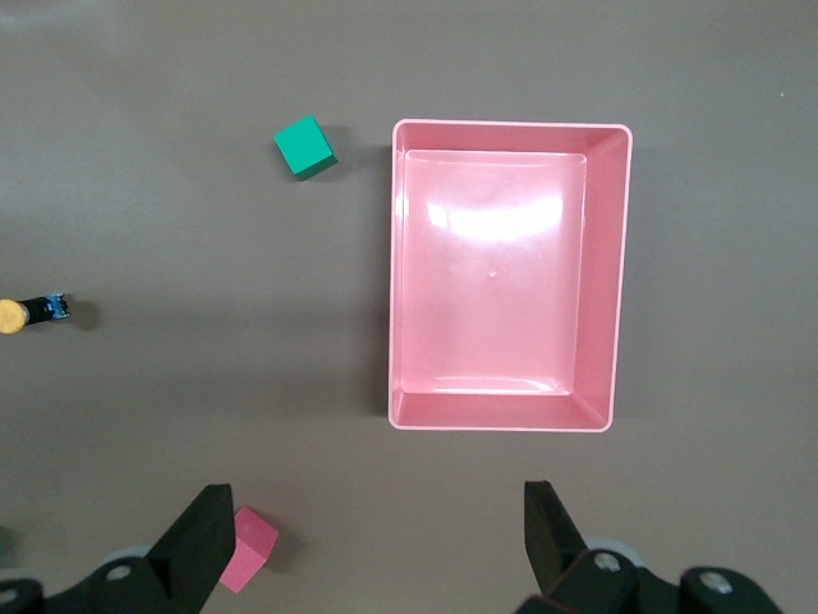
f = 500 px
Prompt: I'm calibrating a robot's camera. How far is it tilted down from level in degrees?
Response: 83

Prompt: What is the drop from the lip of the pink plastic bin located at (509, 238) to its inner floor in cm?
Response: 9

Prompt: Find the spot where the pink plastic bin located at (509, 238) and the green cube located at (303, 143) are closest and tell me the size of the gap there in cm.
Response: 6

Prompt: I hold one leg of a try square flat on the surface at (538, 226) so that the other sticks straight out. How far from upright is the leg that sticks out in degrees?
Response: 0

